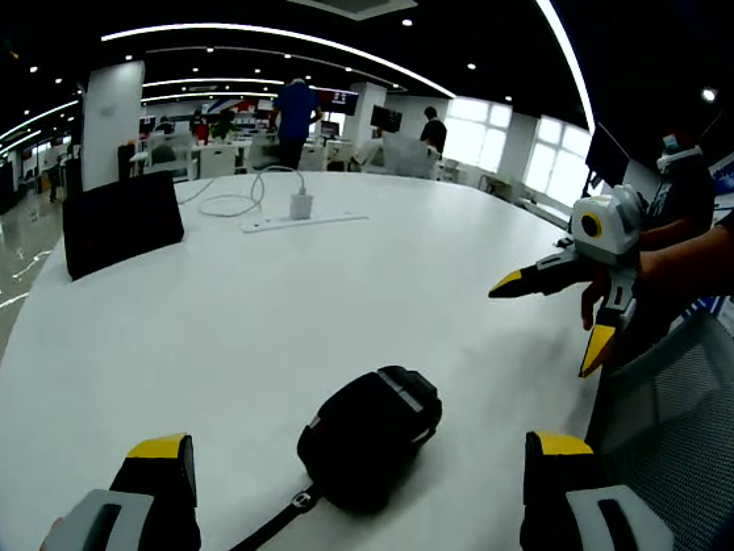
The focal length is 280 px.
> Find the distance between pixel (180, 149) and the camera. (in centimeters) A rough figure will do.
about 235 cm
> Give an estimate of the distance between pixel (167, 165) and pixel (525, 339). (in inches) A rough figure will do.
about 133 in
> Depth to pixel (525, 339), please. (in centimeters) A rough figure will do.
about 32 cm
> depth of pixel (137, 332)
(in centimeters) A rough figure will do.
about 22 cm
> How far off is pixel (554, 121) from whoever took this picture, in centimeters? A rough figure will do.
about 393 cm
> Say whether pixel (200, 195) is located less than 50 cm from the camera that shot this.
no
